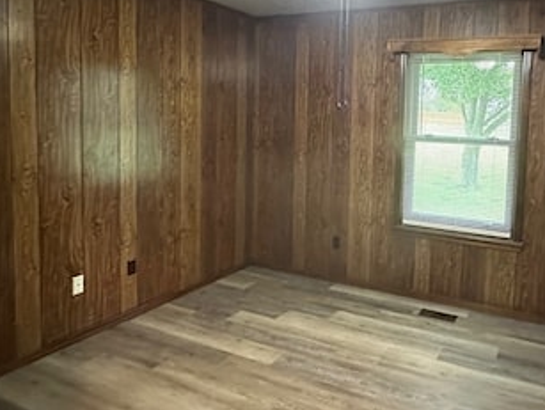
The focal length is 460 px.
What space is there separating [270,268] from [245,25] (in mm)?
2227

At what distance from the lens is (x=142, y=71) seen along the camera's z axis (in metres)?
3.31

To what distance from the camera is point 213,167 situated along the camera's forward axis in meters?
4.03

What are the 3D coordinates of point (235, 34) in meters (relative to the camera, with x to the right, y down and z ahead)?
(-0.29, -1.48, 3.95)

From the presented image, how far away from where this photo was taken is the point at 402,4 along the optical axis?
3.24m

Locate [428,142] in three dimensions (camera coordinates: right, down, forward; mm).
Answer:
(1249, -494, 3428)

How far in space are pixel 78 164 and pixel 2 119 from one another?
498 millimetres

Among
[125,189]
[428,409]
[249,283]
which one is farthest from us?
[249,283]

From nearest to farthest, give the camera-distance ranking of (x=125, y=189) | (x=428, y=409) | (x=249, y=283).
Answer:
1. (x=428, y=409)
2. (x=125, y=189)
3. (x=249, y=283)

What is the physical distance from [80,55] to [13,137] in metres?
0.61

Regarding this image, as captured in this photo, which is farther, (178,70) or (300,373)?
(178,70)

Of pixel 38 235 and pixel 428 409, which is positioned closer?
pixel 428 409

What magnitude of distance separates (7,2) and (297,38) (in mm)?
2078

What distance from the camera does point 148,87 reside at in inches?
133

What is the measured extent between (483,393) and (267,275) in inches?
88.1

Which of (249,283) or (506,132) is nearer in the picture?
(506,132)

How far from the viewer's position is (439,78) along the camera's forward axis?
330cm

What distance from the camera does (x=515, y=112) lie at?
298 centimetres

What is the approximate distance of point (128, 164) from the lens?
3.36m

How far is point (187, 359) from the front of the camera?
294cm

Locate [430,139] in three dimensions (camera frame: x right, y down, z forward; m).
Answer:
(1.26, -0.52, 3.41)

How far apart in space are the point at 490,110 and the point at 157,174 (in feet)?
8.22

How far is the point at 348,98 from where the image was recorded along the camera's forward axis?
370 centimetres
